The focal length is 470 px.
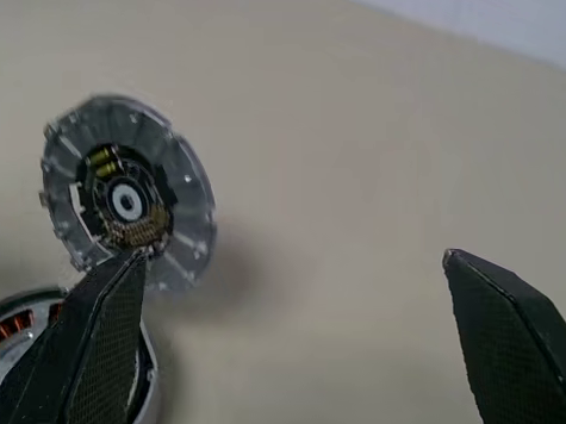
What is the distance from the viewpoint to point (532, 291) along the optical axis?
8.5 centimetres

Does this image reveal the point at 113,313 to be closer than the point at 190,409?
Yes

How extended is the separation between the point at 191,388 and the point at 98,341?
136mm

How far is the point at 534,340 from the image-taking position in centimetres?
7.5

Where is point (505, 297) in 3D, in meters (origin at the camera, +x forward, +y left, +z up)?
(0.084, -0.038, -0.014)

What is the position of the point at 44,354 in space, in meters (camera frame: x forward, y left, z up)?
(0.068, 0.035, -0.021)

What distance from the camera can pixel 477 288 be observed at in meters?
0.09

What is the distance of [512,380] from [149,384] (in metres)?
0.14

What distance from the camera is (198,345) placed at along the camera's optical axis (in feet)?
0.69

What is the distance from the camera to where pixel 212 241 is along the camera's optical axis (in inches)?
7.07

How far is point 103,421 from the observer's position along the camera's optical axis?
7.2 centimetres

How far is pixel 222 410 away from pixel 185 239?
2.77 inches

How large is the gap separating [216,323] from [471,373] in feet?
0.47

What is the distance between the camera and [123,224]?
0.20 m

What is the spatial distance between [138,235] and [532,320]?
0.16 meters

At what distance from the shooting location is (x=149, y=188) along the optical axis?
0.19 m

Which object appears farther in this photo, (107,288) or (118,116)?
(118,116)

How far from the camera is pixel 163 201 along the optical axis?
187 mm

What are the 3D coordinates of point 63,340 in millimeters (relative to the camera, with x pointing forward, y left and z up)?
(70, 33, -20)
